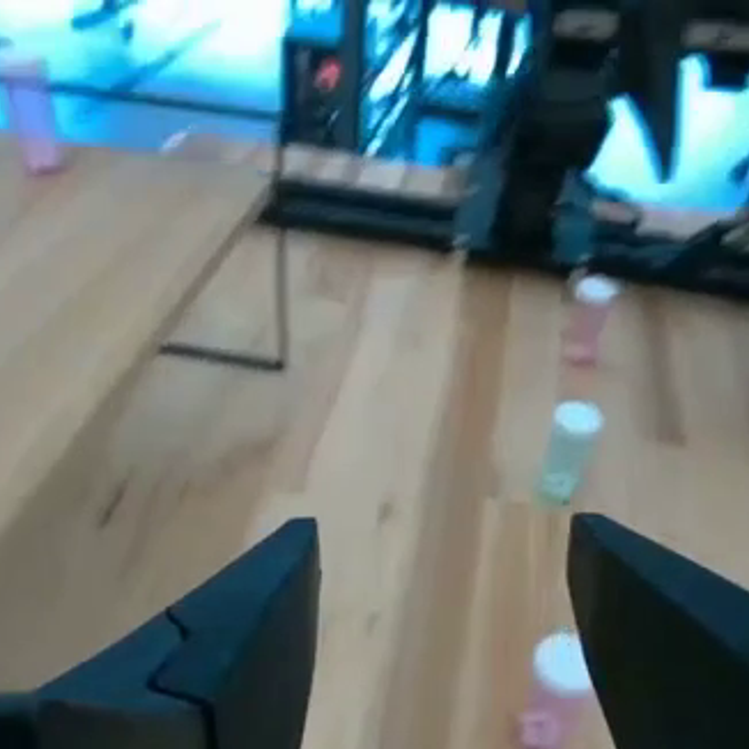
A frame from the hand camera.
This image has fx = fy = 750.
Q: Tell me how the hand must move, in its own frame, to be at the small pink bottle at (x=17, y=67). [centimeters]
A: left 19.9 centimeters, up 9.7 centimeters, forward 32.9 centimeters
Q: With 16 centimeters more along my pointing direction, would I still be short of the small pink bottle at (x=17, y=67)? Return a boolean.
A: true
